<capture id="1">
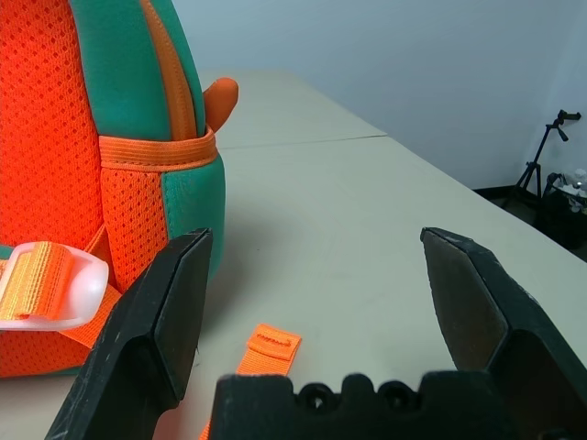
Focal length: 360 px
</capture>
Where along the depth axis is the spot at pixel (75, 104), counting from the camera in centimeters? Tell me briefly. I'd say 13.1 centimetres.
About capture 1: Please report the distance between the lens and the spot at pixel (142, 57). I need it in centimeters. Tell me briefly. Looks like 13.3 centimetres.
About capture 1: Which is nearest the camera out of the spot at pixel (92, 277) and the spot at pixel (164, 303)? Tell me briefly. The spot at pixel (164, 303) is the nearer one.
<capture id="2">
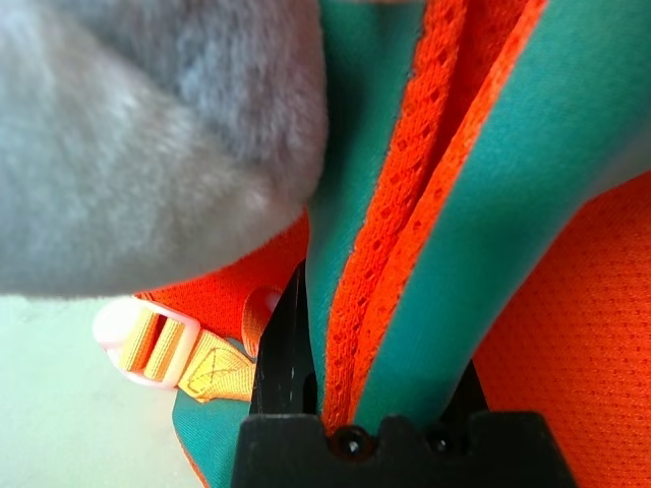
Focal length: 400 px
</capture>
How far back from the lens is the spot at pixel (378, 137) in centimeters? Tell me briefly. That's 6.2 centimetres.
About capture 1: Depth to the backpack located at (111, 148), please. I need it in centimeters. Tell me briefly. Close to 13.9 centimetres.
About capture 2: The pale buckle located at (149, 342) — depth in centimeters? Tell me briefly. Maybe 15.2 centimetres.
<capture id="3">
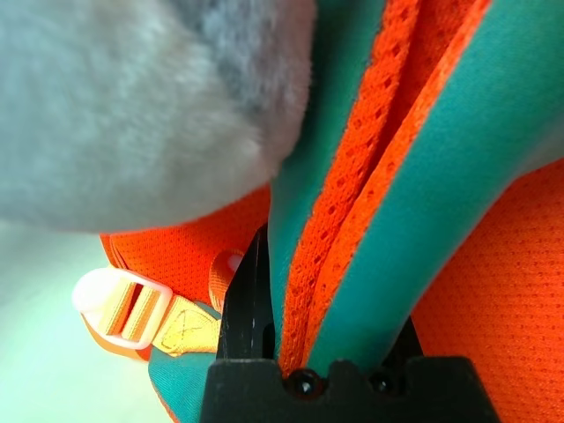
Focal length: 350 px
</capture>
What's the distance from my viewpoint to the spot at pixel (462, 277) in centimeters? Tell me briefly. Estimated at 10.0 centimetres.
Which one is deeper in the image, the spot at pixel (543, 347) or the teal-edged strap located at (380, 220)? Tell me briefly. The spot at pixel (543, 347) is farther.
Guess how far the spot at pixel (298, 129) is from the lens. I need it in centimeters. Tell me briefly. Estimated at 6.8 centimetres.
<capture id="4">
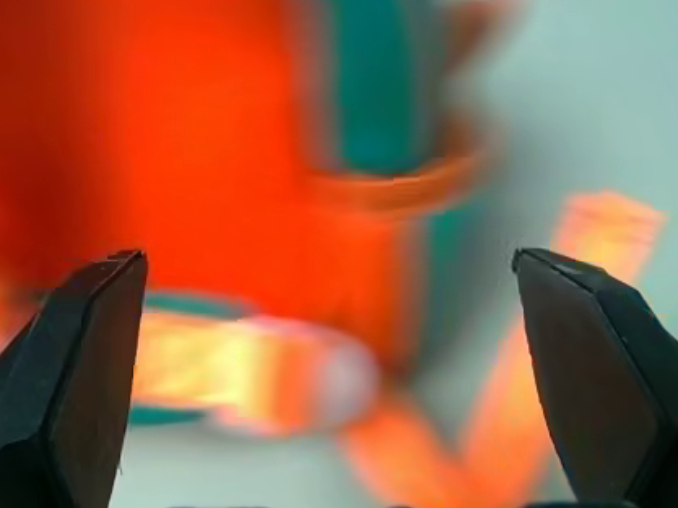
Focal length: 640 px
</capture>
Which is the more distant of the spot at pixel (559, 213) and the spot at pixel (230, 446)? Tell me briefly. The spot at pixel (559, 213) lies farther out.
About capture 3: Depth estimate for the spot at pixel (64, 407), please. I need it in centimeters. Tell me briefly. I'd say 18.7 centimetres.
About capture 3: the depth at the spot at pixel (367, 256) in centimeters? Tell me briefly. The spot at pixel (367, 256) sits about 6.2 centimetres away.
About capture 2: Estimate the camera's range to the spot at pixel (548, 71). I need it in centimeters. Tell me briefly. Close to 4.9 centimetres.
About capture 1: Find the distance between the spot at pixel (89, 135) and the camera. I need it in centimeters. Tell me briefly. I'd say 13.6 centimetres.
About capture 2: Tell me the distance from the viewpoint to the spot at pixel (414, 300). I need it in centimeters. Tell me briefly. I'd estimate 6.4 centimetres.
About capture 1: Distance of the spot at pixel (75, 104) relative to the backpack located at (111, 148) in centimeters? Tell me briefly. Estimated: 1.9 centimetres.
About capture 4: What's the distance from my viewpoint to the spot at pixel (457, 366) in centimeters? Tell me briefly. 25.3 centimetres, roughly.
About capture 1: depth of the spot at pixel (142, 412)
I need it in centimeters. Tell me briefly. I'd say 7.9 centimetres.
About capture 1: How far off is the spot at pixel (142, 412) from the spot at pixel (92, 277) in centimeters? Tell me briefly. Approximately 6.5 centimetres.
